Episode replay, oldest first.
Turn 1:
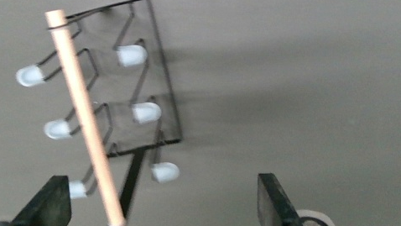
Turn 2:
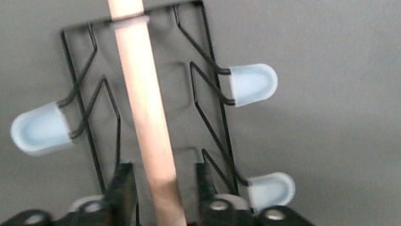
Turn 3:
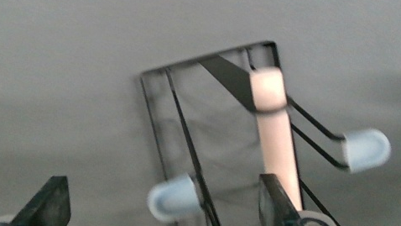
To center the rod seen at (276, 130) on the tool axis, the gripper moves 5.2 centimeters to the right and 3.8 centimeters up.
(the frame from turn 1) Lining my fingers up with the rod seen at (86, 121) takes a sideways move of 7.1 centimeters to the left.
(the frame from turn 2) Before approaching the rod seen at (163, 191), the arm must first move 0.0 centimeters to the left and 0.8 centimeters up.
